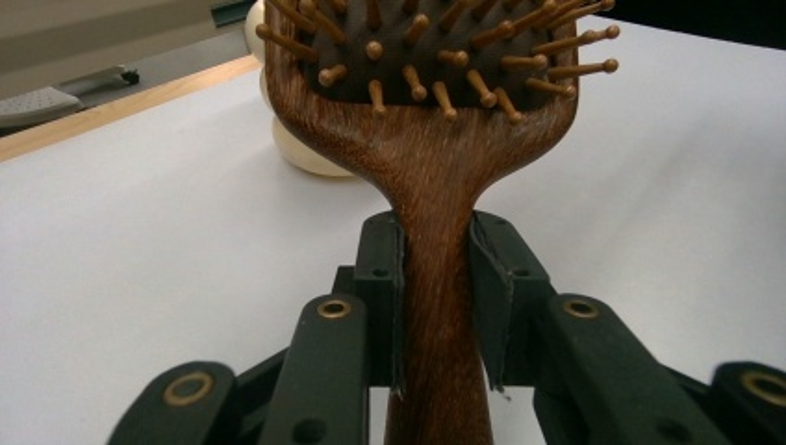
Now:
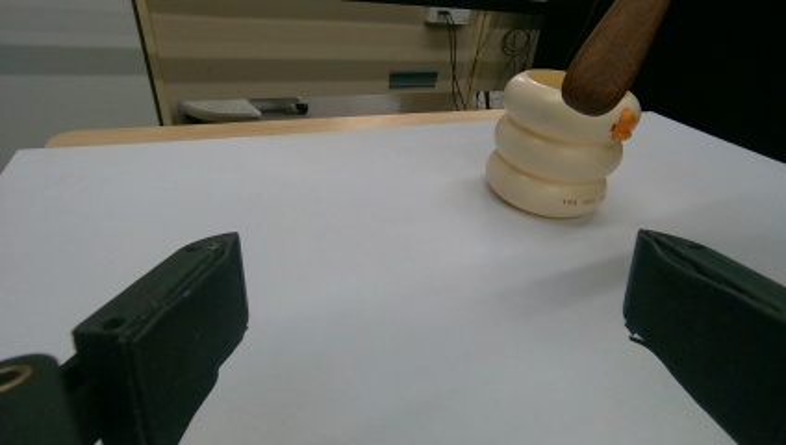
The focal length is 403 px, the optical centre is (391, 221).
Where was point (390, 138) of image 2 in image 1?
[161, 120]
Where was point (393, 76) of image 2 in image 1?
[216, 13]
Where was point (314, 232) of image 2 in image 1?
[27, 320]
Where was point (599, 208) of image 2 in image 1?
hidden
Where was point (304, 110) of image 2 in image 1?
[135, 78]
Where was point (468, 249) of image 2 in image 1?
[254, 263]
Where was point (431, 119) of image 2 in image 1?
[228, 71]
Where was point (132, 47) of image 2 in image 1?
out of view
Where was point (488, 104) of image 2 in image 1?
hidden
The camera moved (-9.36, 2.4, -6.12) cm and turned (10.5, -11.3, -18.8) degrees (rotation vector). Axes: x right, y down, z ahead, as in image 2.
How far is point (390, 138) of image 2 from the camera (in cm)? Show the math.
Same point in image 1: (161, 120)
Lens distortion: small
Corrected for the turn = (161, 120) rotated by (-10.5, 11.3, 18.8) degrees = (290, 151)
Shift in x = 290 − 390 = -100 px
Pixels from centre = 290 − 391 = -101 px
Depth = (focal length × move right − pixels from centre × move ahead) ÷ shift = (403 × (-9.36) − (-101) × (-6.12)) ÷ (-100) = (-3772.08 − 618.12) ÷ (-100) = -4390.2 ÷ (-100) = 43.9 cm
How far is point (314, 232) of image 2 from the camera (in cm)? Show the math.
Same point in image 1: (27, 320)
Lens distortion: small
Corrected for the turn = (27, 320) rotated by (-10.5, 11.3, 18.8) degrees = (120, 281)
Shift in x = 120 − 314 = -194 px
Pixels from centre = 120 − 391 = -271 px
Depth = (focal length × move right − pixels from centre × move ahead) ÷ shift = (403 × (-9.36) − (-271) × (-6.12)) ÷ (-194) = (-3772.08 − 1658.52) ÷ (-194) = -5430.6 ÷ (-194) = 28.0 cm
